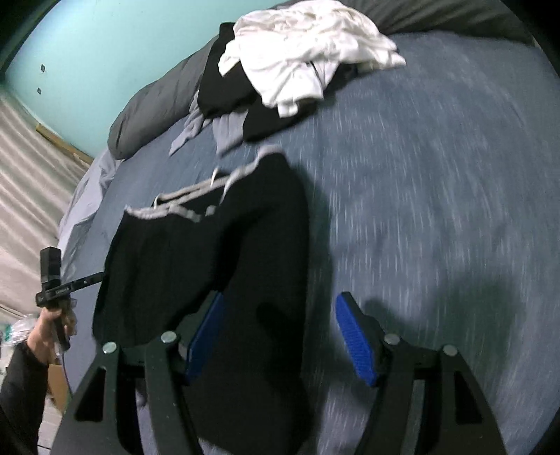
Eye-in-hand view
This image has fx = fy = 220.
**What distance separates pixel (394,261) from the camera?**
Approx. 14.4 centimeters

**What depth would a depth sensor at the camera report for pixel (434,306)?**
Approx. 11.4 centimeters

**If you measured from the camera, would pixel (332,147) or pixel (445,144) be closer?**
Pixel (445,144)

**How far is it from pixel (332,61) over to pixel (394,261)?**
Approx. 32.1 centimeters

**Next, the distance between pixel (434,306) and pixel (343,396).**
Approx. 9.1 centimeters

